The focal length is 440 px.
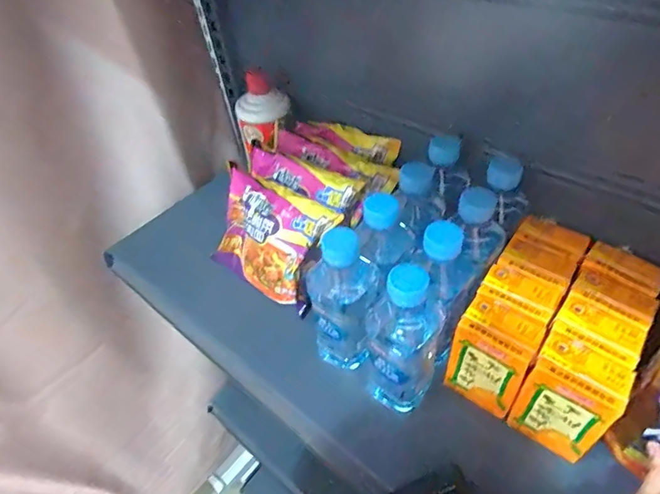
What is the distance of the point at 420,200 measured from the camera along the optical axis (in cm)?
46.1

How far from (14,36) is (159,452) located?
96.4cm

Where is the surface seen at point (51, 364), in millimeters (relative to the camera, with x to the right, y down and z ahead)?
(-444, 188, 695)

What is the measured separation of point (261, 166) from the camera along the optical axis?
572 millimetres

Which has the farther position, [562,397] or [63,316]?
[63,316]

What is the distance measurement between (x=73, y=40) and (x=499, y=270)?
0.509 metres

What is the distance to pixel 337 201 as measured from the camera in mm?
512

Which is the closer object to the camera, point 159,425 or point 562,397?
point 562,397

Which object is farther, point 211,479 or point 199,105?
point 211,479

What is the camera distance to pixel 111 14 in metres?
0.508

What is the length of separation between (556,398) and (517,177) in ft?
0.688

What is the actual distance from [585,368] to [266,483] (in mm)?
1328

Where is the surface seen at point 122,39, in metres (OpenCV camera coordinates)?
(-0.259, -0.259, 0.542)

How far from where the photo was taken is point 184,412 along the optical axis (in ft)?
3.525

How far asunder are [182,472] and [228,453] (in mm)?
216

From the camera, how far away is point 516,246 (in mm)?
440

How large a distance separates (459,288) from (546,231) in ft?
0.425

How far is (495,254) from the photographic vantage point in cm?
42.9

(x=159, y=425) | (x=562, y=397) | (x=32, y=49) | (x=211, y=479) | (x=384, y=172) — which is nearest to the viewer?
(x=562, y=397)

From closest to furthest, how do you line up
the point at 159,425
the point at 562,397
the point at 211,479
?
1. the point at 562,397
2. the point at 159,425
3. the point at 211,479

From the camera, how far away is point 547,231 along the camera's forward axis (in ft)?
1.497

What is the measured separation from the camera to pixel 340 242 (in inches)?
15.07

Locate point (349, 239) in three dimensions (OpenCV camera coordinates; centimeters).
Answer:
(1.7, -0.7, 38.2)
